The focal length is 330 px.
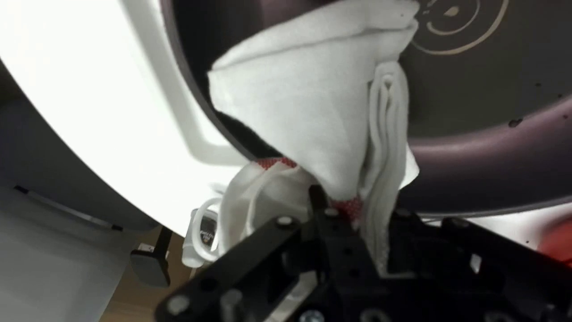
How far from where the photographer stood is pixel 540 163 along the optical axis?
247mm

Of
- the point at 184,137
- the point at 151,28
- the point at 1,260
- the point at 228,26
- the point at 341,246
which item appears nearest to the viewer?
the point at 341,246

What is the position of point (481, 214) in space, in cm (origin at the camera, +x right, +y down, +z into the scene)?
(15.7, 4.3, 26.6)

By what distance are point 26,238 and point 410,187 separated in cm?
124.2

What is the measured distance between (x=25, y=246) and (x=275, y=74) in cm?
126.6

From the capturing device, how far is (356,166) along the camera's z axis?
0.143 m

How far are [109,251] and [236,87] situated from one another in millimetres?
1268

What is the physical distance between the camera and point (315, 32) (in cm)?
13.9

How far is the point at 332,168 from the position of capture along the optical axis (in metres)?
0.143

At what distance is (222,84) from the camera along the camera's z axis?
15.2 cm

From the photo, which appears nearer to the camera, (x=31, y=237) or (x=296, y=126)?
(x=296, y=126)

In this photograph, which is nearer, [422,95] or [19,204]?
[422,95]

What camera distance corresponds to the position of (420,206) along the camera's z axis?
27.6 cm

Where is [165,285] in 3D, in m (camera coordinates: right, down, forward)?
(-0.417, 0.419, 1.117)

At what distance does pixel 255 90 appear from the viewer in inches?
5.85

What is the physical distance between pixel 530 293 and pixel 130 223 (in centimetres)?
125.1

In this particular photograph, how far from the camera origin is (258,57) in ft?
0.474
